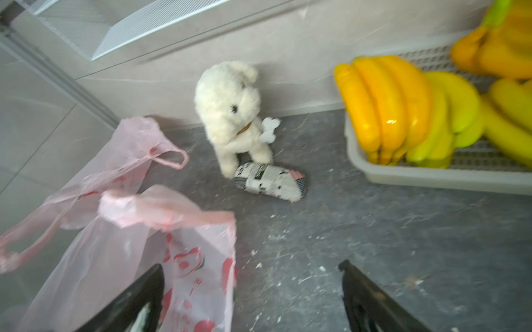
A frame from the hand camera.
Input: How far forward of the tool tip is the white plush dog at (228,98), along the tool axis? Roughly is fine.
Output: about 0.25 meters
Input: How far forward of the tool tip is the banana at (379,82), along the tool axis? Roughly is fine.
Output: about 0.24 meters
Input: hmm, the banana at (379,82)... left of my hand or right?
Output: right
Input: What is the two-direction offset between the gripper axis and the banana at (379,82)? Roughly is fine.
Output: 0.18 meters right and 0.07 meters up
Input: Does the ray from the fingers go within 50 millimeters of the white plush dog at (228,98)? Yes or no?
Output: no
